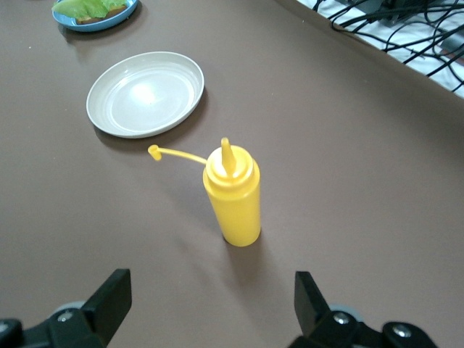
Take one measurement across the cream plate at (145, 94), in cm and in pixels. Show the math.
Real size ~ 19.8 cm
Edge pixels: (88, 114), (203, 76)
Apparent size = sqrt((203 - 88)**2 + (114 - 76)**2) = 121 px
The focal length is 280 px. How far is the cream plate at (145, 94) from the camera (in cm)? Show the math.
Depth = focal length * real size / apparent size = 280 * 19.8 / 121 = 45.8 cm
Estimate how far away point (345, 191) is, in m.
0.365
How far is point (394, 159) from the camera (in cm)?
38.3
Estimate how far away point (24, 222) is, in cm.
38.4
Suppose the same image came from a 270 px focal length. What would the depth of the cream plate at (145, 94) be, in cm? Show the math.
Depth = focal length * real size / apparent size = 270 * 19.8 / 121 = 44.2 cm
